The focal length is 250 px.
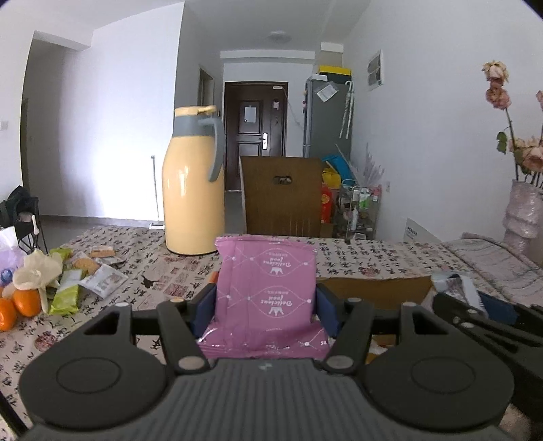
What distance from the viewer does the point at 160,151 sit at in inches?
99.49

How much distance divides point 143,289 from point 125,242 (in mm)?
239

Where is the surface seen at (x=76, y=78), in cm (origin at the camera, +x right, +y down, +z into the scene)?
(-249.6, -195.6, 217.7)

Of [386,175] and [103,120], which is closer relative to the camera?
[386,175]

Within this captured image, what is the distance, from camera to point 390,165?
1.75 meters

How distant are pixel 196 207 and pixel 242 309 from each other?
1.317 ft

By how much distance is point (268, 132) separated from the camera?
15.119ft

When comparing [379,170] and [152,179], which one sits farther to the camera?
[152,179]

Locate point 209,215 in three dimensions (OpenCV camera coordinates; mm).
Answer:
(-120, -23, 519)

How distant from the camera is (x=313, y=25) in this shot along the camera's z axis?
2.61m

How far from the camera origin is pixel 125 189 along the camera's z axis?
2.67 metres

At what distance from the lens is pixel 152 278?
16.67 inches

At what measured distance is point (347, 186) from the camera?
2193 millimetres

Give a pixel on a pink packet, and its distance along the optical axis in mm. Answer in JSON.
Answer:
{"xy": [268, 285], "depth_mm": 139}

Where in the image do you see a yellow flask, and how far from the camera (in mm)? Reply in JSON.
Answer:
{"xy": [192, 183], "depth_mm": 484}

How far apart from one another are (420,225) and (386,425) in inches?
60.72

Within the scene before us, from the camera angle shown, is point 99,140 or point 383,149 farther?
point 99,140

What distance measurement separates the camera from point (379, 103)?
187.6 centimetres

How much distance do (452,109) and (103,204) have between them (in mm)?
3527
